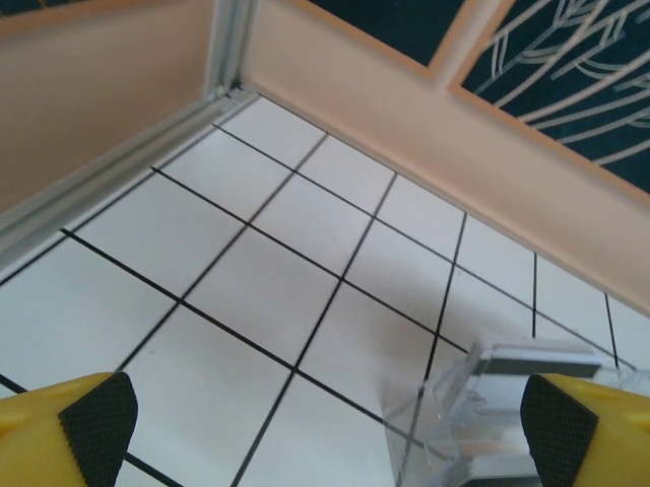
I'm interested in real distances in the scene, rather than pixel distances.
the point at (x=294, y=255) to the point at (x=232, y=29) dist - 31.1 cm
farther target (the point at (x=256, y=258), the point at (x=355, y=420)) - the point at (x=256, y=258)
distance between the point at (x=256, y=258) and the point at (x=223, y=178) - 9.9 cm
farther object (the point at (x=294, y=255) | the point at (x=232, y=29)) - the point at (x=232, y=29)
the point at (x=223, y=178) distance to camera - 39.5 cm
